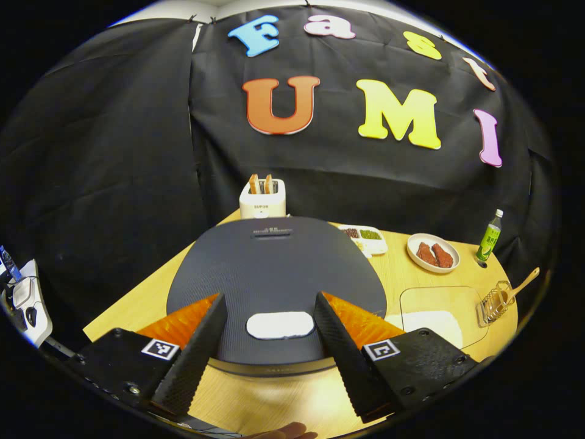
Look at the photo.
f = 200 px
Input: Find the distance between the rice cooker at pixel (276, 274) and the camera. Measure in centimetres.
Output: Depth: 18.0 centimetres.
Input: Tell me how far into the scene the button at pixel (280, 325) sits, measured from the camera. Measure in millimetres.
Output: Roughly 124 millimetres.
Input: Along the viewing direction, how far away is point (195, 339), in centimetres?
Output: About 7.3 centimetres.
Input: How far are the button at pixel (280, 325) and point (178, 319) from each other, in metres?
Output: Approximately 0.073 metres.
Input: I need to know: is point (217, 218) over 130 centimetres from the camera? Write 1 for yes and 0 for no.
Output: 0
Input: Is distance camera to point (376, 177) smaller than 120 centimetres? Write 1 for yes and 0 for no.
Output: 1
